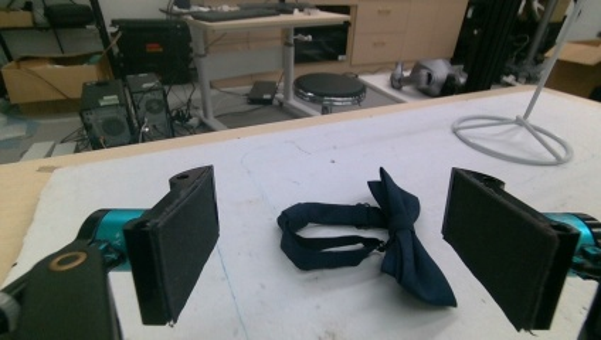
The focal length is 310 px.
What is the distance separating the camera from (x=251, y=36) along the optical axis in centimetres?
240.6

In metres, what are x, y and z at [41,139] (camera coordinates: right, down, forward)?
(-1.370, -0.156, 1.620)

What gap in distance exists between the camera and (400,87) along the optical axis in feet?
8.41

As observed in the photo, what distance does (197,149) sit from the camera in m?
0.35

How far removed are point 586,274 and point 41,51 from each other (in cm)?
310.3

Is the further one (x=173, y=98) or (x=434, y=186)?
(x=173, y=98)

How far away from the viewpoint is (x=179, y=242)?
74mm

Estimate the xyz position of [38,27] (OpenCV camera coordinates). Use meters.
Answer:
(-1.854, -1.007, 2.174)

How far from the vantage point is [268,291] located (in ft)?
0.64

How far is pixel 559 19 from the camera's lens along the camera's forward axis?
311.5 cm

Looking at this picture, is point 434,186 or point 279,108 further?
point 279,108

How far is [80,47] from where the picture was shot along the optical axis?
2345 millimetres

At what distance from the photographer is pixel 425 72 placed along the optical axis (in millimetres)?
2388

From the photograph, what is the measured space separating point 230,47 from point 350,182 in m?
2.36

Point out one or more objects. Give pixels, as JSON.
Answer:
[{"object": "bow tie", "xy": [376, 235]}]

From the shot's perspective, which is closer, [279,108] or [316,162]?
[316,162]

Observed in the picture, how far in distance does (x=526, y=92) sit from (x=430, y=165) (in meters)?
0.40

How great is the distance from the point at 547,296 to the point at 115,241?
0.10 meters
